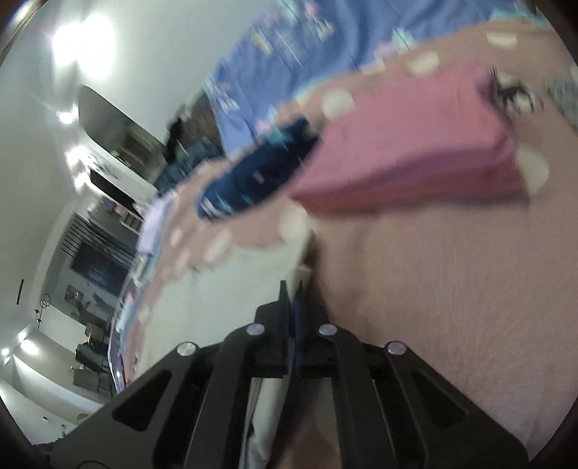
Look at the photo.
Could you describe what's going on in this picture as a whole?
A dark two-fingered gripper is at a pale piece of fabric lying on a brownish, patterned surface. Other folded fabrics in different colours lie further off. The view is tilted, and a room with bright lights shows in the background.
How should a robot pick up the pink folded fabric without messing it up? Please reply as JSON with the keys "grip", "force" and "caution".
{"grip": "pinch all the folded layers together at one edge", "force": "gentle but firm enough not to slip", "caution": "lift slowly and keep it level so the folds stay in place"}
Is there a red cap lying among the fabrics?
No, there isn't.
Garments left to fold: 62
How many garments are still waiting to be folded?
62 garments
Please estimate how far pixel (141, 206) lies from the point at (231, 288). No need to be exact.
about 350cm
